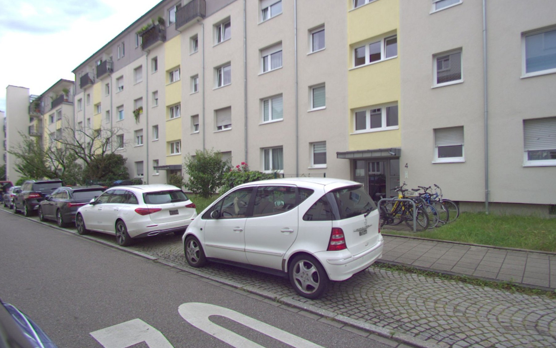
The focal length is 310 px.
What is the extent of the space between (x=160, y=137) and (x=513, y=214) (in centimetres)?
2292

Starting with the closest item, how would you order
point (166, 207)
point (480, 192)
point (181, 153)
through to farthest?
point (166, 207)
point (480, 192)
point (181, 153)

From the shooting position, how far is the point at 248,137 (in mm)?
18064

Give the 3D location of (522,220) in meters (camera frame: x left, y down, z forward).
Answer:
(-6.48, 1.21, 8.20)

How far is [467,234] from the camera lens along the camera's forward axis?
22.0ft

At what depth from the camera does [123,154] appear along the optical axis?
2952cm

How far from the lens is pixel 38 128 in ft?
169

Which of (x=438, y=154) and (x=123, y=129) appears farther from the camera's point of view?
(x=123, y=129)

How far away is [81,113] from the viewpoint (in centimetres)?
3758

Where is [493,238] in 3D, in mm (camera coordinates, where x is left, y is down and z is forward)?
(-4330, 1253, 6222)

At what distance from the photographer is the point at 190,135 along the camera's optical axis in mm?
21946

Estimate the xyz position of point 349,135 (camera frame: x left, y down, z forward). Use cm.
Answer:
(-317, -167, 1375)

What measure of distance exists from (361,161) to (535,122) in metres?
6.40

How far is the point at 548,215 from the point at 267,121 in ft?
40.9

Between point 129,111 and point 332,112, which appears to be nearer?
point 332,112

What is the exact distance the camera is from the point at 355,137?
13549 mm

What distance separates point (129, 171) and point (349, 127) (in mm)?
22491

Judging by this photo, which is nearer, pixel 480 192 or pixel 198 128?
pixel 480 192

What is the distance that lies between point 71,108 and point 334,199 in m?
50.2

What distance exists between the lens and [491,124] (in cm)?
1033

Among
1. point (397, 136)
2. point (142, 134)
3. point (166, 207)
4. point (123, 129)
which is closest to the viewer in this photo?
point (166, 207)

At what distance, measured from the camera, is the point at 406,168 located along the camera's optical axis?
1213 cm

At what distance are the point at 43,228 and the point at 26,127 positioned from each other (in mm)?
50022
